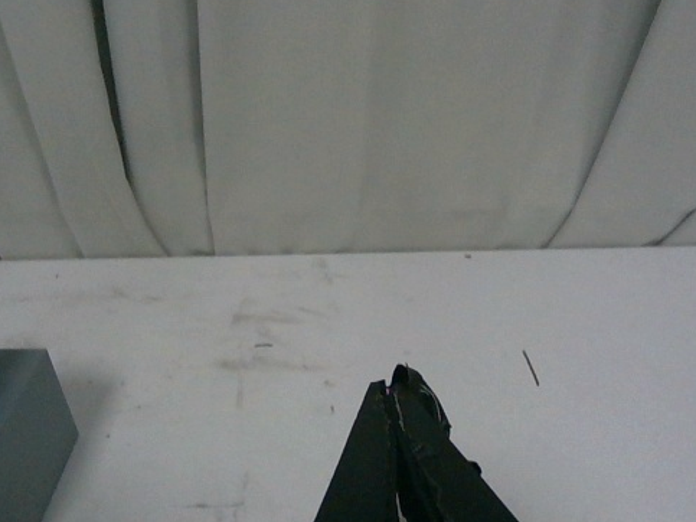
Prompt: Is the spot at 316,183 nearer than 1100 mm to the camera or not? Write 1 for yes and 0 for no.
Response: 1

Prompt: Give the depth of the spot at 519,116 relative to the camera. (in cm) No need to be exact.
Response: 48 cm

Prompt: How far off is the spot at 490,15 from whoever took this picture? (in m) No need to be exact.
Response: 0.43 m

